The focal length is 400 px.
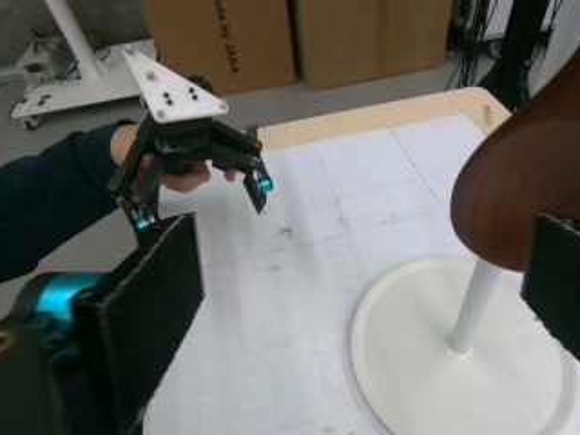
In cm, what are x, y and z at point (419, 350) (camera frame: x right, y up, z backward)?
(12.4, -12.7, -36.7)

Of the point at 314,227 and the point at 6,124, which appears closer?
the point at 314,227

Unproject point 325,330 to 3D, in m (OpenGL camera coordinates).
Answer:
(0.037, -0.118, -0.408)

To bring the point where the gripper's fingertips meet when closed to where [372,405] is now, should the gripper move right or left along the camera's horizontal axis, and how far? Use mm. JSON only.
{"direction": "right", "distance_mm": 55}

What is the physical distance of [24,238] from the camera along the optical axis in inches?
18.95

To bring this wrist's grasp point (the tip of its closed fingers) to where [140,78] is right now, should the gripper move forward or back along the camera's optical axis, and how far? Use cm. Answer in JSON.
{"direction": "forward", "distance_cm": 20.7}

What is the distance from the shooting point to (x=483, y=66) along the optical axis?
6.075ft

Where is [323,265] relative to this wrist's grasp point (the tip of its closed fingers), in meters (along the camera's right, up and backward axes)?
(0.023, -0.050, -0.353)

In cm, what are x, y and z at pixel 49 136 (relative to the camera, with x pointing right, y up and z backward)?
(-120.1, 40.6, -206.9)

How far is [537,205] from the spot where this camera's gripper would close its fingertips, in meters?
0.100

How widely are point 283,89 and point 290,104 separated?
0.153 metres

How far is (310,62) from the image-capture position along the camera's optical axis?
1862mm

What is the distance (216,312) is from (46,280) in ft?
1.234

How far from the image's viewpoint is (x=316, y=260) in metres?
0.471

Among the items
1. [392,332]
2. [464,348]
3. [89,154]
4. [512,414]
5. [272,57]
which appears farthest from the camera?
[272,57]

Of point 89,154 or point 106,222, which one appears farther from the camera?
point 106,222

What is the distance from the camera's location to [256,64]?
6.362ft

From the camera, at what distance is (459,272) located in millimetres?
420

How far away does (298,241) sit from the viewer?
0.494 meters

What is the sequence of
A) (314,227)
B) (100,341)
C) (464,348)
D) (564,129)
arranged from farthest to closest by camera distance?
(314,227), (464,348), (564,129), (100,341)

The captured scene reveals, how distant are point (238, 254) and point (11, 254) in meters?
0.264

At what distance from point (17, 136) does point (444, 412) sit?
2413 millimetres

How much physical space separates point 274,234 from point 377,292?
0.157 metres

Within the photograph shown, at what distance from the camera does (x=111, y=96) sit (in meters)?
2.052

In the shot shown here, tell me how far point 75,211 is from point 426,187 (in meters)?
0.441

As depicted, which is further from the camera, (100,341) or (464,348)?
(464,348)

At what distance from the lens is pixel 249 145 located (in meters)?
0.398
